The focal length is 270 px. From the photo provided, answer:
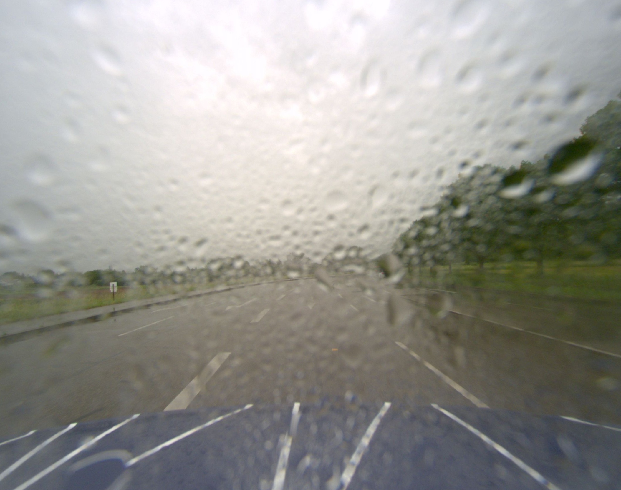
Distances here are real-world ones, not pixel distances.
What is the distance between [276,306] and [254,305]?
1.21 metres

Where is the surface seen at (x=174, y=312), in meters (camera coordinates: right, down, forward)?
(-6.17, 3.07, 11.57)

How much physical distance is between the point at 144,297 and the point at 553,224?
30.1 meters

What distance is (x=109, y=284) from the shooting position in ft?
49.5

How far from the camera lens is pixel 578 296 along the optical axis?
39.9 feet

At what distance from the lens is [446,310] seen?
1042 centimetres

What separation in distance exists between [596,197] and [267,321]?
19378 mm

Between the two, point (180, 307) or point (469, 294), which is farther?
point (469, 294)

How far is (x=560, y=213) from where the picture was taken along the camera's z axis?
20353 millimetres

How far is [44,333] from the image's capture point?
7761mm

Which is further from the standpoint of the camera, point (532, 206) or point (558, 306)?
point (532, 206)

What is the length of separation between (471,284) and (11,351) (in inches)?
927

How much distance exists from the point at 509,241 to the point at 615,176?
1343 cm

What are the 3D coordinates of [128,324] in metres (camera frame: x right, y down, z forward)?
(-6.47, 2.84, 8.98)

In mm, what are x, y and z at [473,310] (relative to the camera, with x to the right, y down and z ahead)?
(6062, 2505, 10175)

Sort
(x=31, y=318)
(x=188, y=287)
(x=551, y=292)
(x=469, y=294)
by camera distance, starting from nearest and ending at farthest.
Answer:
(x=31, y=318)
(x=551, y=292)
(x=469, y=294)
(x=188, y=287)

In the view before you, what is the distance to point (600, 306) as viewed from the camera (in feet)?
35.9

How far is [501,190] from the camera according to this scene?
2523 cm

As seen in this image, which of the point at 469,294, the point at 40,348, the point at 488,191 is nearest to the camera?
the point at 40,348

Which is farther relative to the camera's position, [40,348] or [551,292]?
[551,292]

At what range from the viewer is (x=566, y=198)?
20080mm

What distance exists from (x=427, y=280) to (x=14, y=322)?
31026 mm

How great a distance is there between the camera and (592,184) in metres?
15.6
